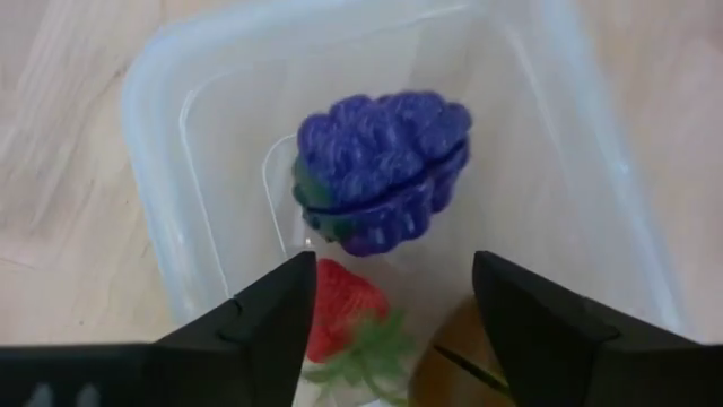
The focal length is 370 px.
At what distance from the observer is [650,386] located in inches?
1.89

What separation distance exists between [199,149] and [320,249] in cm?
6.1

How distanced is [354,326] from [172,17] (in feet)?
0.457

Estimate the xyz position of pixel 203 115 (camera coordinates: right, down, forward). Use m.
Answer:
(-0.063, -0.036, 0.144)

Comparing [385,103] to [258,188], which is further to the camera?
[258,188]

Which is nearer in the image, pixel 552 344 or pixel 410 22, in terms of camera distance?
pixel 552 344

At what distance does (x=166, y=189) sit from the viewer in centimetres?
14.0

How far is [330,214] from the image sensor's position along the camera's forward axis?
0.105 m

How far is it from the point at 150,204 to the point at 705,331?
0.233 m

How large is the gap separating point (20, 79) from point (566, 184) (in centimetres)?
22.1

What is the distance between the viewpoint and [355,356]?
0.118m

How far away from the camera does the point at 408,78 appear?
0.498 ft

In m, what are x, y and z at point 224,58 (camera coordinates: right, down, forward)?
(-0.056, -0.060, 0.146)

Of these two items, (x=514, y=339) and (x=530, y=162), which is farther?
(x=530, y=162)

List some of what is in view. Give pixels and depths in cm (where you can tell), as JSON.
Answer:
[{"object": "brown fruit", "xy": [452, 367]}, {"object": "red strawberry", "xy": [345, 317], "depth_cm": 11.3}]

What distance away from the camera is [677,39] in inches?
6.44

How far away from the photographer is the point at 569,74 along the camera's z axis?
15.8 centimetres

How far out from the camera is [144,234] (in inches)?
5.44
